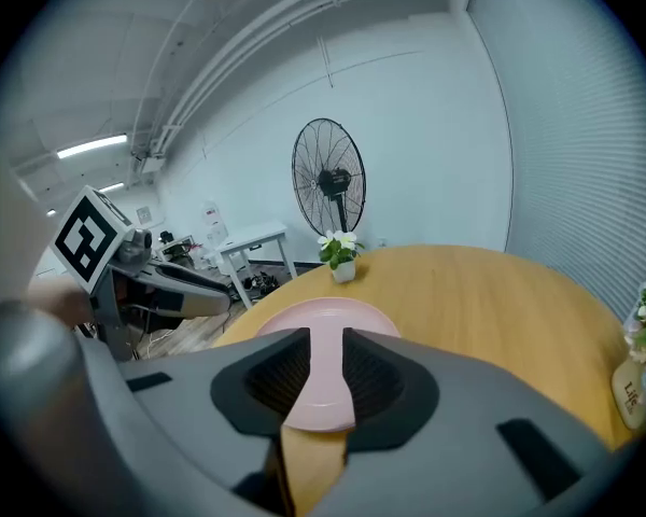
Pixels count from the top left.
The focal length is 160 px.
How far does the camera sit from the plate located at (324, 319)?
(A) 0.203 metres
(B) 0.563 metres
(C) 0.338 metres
(C)
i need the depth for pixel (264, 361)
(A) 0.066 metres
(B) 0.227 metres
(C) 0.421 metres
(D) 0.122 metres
(A)
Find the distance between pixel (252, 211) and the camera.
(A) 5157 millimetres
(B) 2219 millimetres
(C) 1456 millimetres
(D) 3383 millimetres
(B)
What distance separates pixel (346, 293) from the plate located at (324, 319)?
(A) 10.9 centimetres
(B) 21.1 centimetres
(A)
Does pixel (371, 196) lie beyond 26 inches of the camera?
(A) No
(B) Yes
(B)
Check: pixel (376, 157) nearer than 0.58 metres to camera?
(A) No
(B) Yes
(A)
